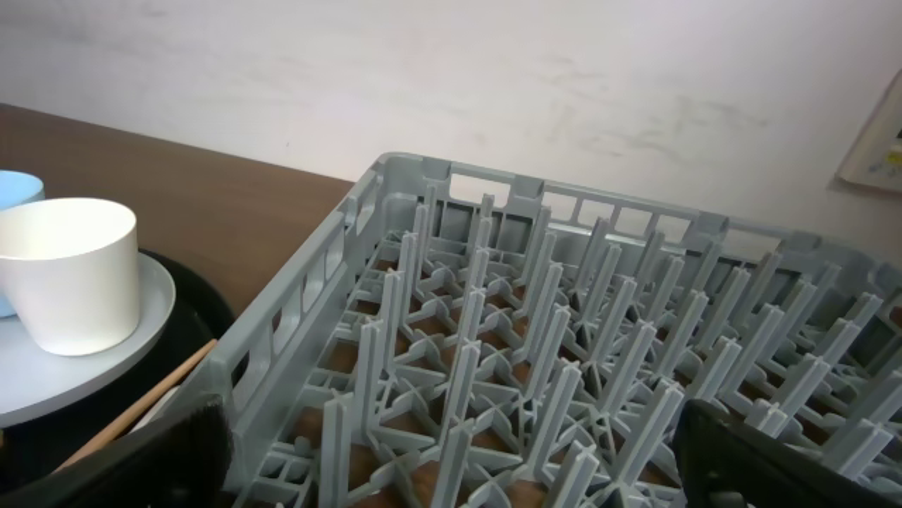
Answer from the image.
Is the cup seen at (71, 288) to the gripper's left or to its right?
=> Easy: left.
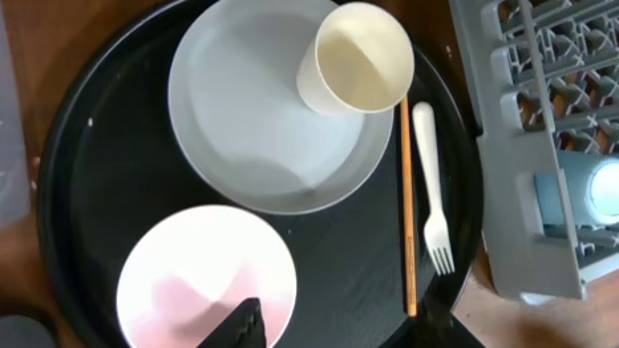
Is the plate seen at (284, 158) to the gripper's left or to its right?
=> Easy: left.
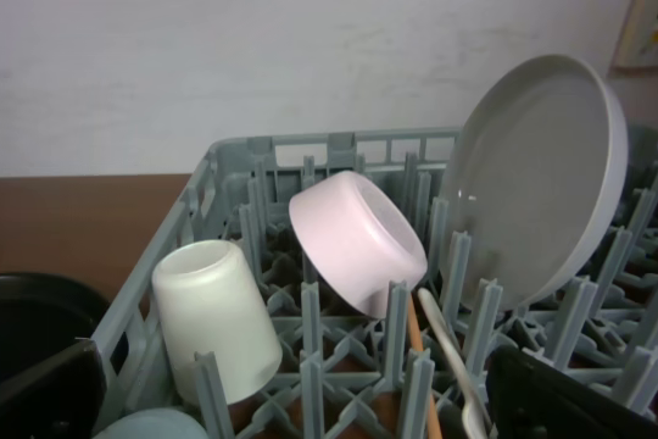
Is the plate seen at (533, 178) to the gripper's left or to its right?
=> Easy: right.
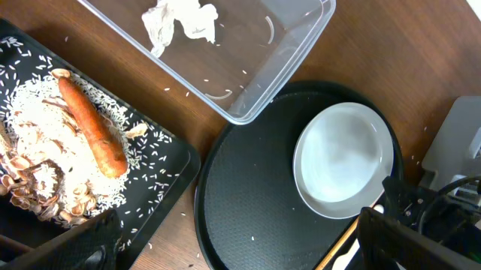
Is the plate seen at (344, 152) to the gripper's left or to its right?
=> Easy: right.
